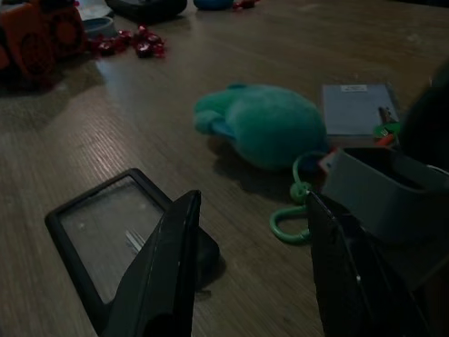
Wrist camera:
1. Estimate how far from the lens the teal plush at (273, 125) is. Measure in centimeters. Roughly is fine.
Estimated at 22 cm.
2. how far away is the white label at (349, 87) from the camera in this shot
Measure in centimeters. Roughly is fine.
It's roughly 33 cm from the lens.
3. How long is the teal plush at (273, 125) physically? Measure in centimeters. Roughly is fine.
It comes to about 9 cm.
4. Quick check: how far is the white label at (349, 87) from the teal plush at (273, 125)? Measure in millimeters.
~145 mm
